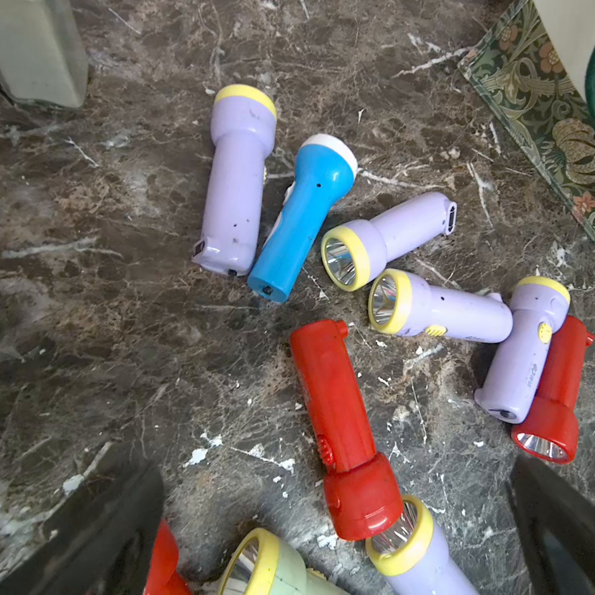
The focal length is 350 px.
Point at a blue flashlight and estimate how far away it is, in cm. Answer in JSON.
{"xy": [325, 160], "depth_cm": 25.2}
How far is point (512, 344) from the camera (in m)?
0.293
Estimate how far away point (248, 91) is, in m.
0.241
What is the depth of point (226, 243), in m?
0.219
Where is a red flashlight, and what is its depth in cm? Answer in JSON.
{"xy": [359, 484], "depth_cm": 20.8}
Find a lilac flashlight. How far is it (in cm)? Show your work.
Location: (244, 115)
Endpoints: (210, 176), (263, 184)
Apparent size = sqrt((263 - 210)^2 + (184 - 176)^2) = 54 px
True size: about 3.4 cm
Distance = focal length * true size / apparent size = 350 * 3.4 / 54 = 22.0 cm
